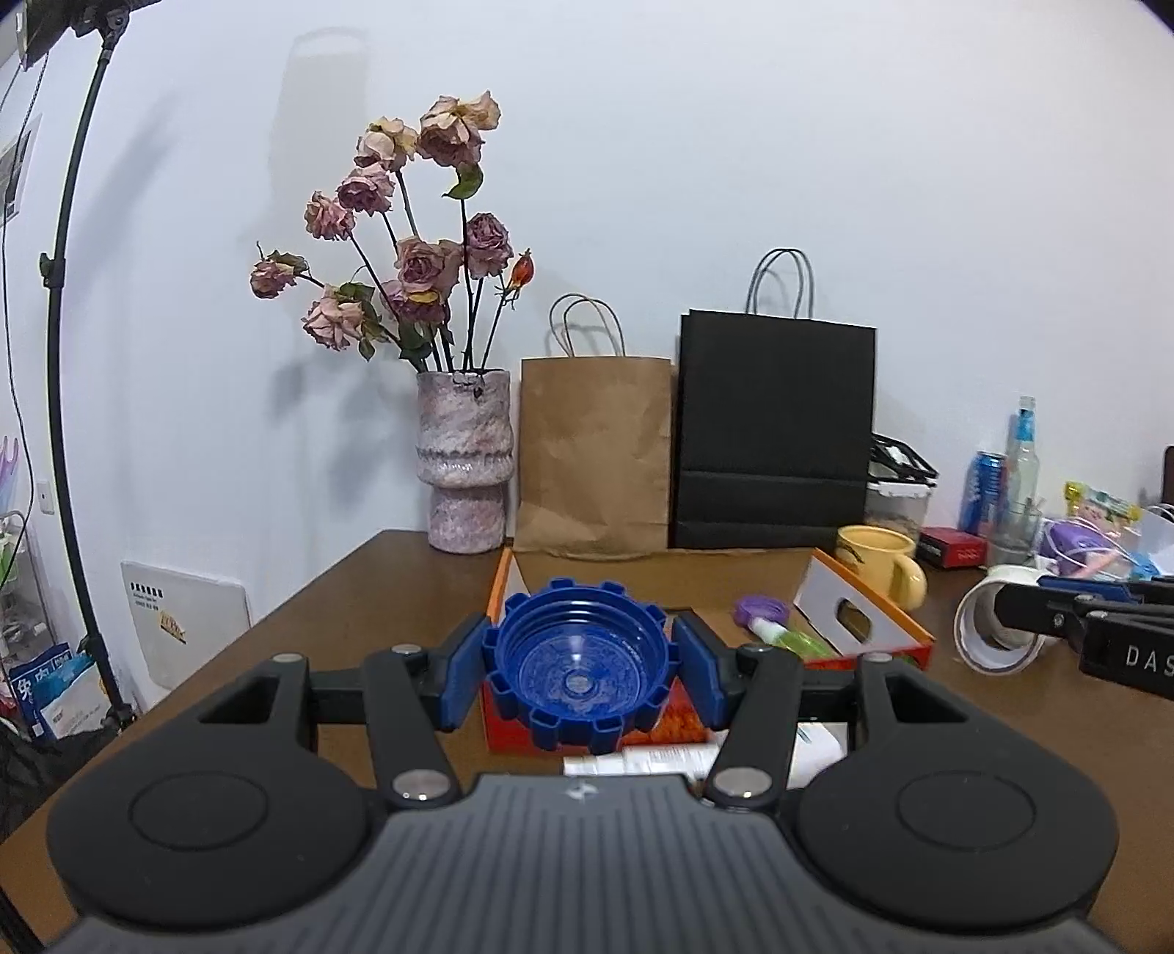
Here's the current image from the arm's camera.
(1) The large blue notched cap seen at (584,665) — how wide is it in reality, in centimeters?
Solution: Around 4.7 cm.
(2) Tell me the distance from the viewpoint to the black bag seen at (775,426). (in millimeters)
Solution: Around 637 mm.
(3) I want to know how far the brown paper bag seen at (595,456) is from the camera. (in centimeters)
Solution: Around 70.6 cm.
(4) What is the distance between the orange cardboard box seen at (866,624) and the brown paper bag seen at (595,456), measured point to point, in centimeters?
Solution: Around 39.8 cm.
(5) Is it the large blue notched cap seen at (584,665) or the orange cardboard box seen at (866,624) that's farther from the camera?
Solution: The orange cardboard box.
